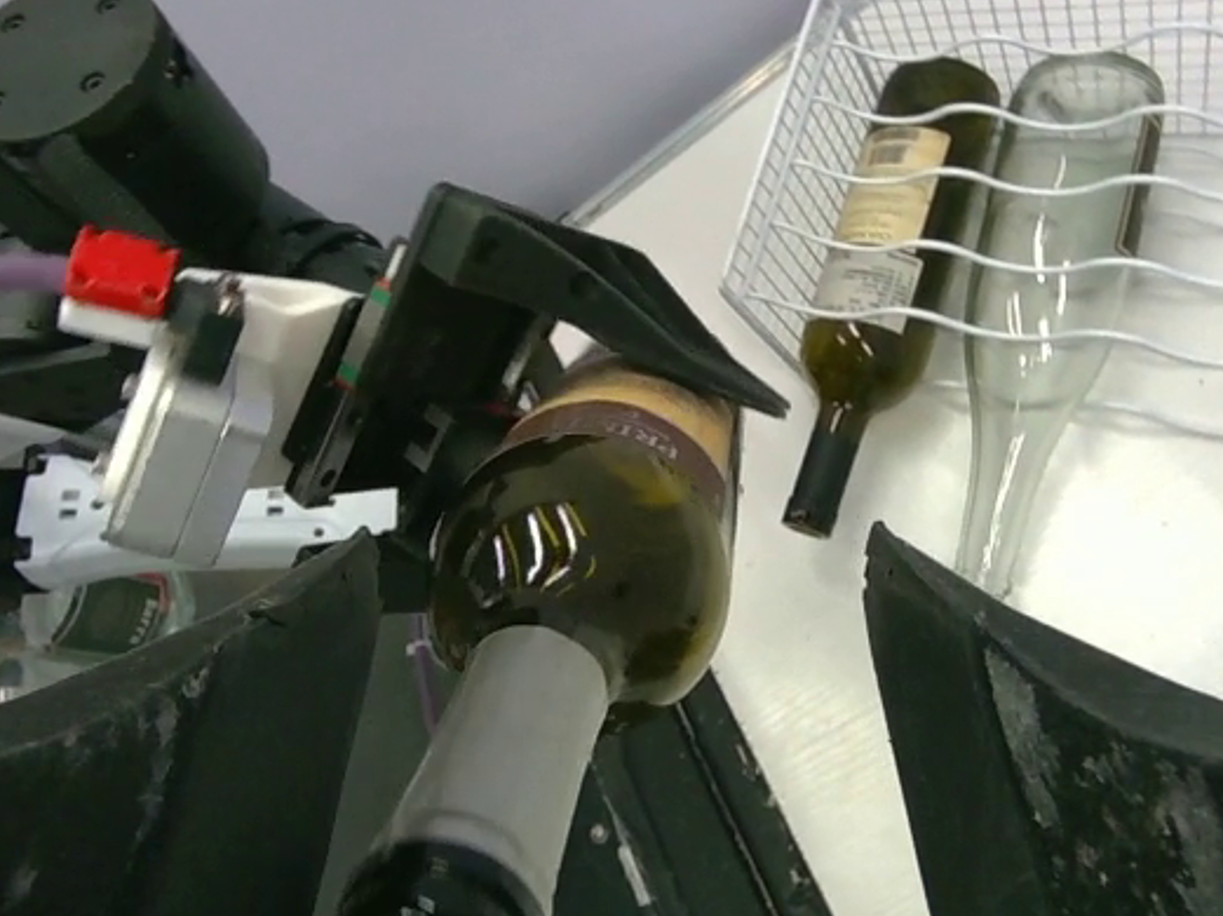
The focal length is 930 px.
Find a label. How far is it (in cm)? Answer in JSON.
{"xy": [113, 616], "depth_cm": 75.1}
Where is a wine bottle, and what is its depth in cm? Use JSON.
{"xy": [583, 550], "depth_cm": 19.7}
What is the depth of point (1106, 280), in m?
0.479
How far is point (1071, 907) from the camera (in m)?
0.076
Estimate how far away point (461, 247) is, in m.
0.233
